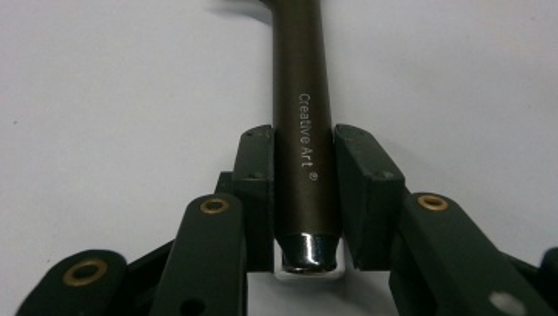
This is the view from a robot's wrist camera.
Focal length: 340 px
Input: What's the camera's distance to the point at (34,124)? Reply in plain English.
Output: Roughly 0.128 m from the viewpoint.
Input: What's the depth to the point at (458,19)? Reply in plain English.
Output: I'd say 0.137 m.
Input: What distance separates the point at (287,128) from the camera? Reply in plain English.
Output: I'd say 0.098 m.
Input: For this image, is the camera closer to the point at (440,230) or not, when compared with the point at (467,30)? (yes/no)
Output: yes
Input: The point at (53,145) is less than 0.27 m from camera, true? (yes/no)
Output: yes
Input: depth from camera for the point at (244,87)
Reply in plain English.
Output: Roughly 0.129 m.
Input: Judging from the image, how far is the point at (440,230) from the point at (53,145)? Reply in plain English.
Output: Approximately 0.130 m.
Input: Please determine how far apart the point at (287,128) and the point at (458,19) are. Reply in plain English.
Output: They're about 0.094 m apart.
